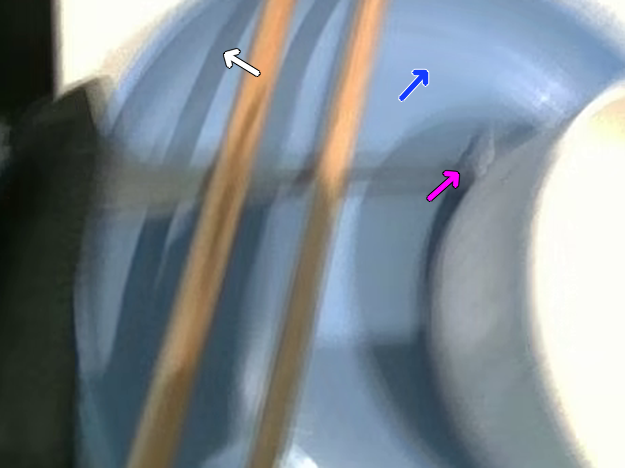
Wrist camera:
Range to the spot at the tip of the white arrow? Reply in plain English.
The spot at the tip of the white arrow appears at a camera distance of 22.5 centimeters.
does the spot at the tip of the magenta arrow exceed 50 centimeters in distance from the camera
nope
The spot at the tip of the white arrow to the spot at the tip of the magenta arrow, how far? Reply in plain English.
A straight line from the spot at the tip of the white arrow to the spot at the tip of the magenta arrow would be 6.9 centimeters long.
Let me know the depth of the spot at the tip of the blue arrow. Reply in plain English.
The photo places the spot at the tip of the blue arrow at a depth of 24.5 centimeters.
